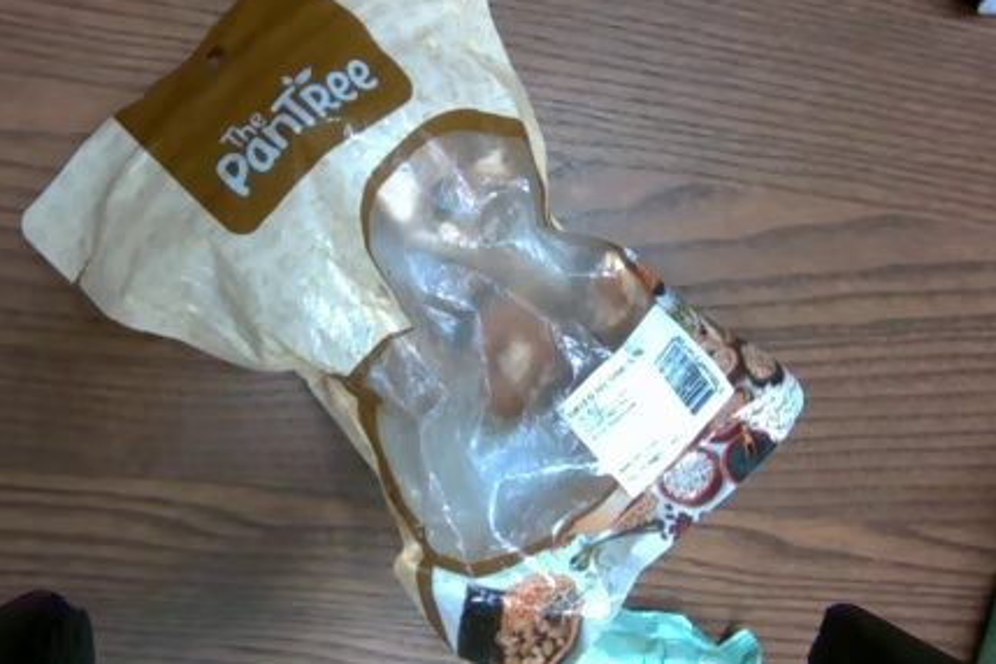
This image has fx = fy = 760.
In this image, would the snack bag at (x=293, y=219) be right or left of the label? Answer: Left.
Does moving the gripper forward 20 cm result in the fingertips passing the snack bag at (x=293, y=219)? True or false? Answer: True.
In the wrist camera image, which vertical direction is the label from the snack bag at (x=293, y=219)? Reply with down or up. Answer: Down.
